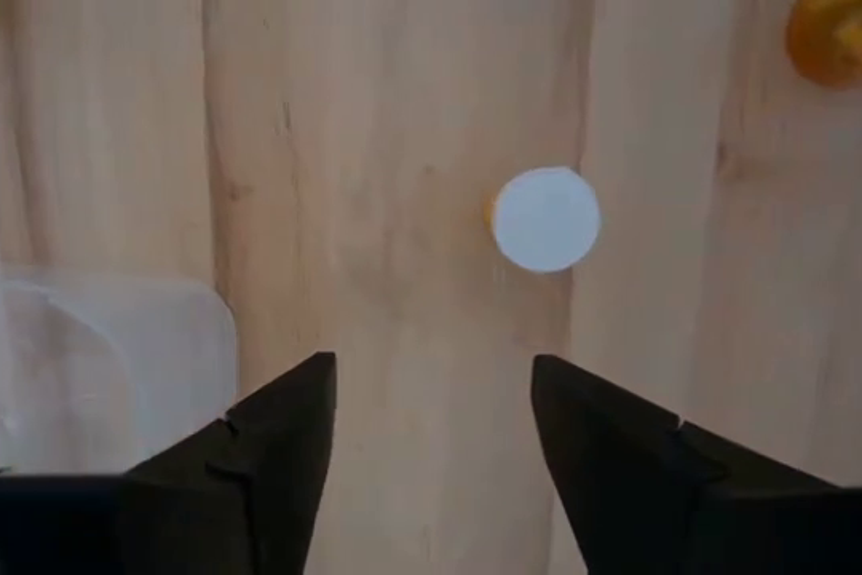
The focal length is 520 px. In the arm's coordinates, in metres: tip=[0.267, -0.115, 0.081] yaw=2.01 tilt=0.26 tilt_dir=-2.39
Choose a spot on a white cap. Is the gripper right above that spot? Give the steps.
White cap: pixel (545, 218)
Going straight down, the gripper lands at: (441, 318)
Offset right in the image ≈ 0.026 m
Offset up in the image ≈ 0.036 m
Image right, in the arm's axes = (cos(yaw), sin(yaw)) = (cos(2.01), sin(2.01)) = (-0.425, 0.905)
Image up, in the arm's axes = (-sin(yaw), cos(yaw)) = (-0.905, -0.425)
Move = offset right * image right + offset up * image up = 0.026 * (-0.425, 0.905) + 0.036 * (-0.905, -0.425) = (-0.044, 0.008) m
Goal = tip + move = (0.267, -0.115) + (-0.044, 0.008) = (0.223, -0.107) m
Length of the move = sqrt((-0.044)^2 + 0.008^2) = 0.045 m
Lined up (within 0.02 m)? 0.045 >= 0.02, so no
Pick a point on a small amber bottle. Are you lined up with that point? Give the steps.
Small amber bottle: pixel (843, 31)
Going straight down, the gripper lands at: (441, 318)
Offset right in the image ≈ 0.122 m
Offset up in the image ≈ 0.093 m
Image right, in the arm's axes = (cos(yaw), sin(yaw)) = (cos(2.01), sin(2.01)) = (-0.425, 0.905)
Image up, in the arm's axes = (-sin(yaw), cos(yaw)) = (-0.905, -0.425)
Move = offset right * image right + offset up * image up = 0.122 * (-0.425, 0.905) + 0.093 * (-0.905, -0.425) = (-0.136, 0.071) m
Goal = tip + move = (0.267, -0.115) + (-0.136, 0.071) = (0.131, -0.044) m
Length of the move = sqrt((-0.136)^2 + 0.071^2) = 0.153 m
Lined up (within 0.02 m)? 0.153 >= 0.02, so no
